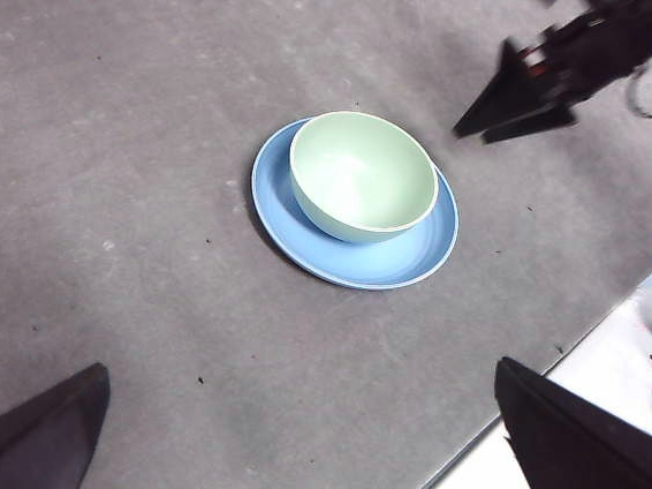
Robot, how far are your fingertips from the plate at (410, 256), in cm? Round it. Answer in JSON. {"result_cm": 37}
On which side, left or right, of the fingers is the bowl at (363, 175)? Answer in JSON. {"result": "right"}
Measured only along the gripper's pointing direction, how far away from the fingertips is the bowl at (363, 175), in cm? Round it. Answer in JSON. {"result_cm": 41}
